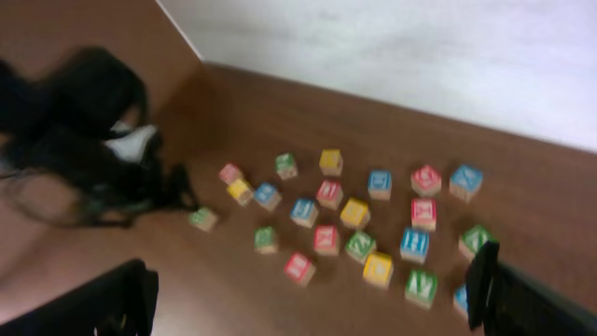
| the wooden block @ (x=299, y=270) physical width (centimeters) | 4 |
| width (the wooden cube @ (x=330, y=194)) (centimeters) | 4 |
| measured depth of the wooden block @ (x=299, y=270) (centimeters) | 43 |
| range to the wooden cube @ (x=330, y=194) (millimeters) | 483 |
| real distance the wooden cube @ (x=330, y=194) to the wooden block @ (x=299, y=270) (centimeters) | 13 |
